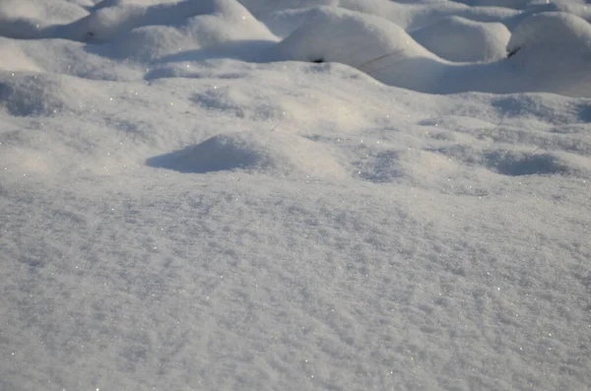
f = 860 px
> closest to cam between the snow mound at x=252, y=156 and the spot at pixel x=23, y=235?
The spot at pixel x=23, y=235 is closer to the camera.
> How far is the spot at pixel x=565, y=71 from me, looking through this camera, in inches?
Depth: 81.1 inches.
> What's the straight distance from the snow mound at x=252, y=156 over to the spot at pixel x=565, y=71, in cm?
Roughly 92.5 centimeters.
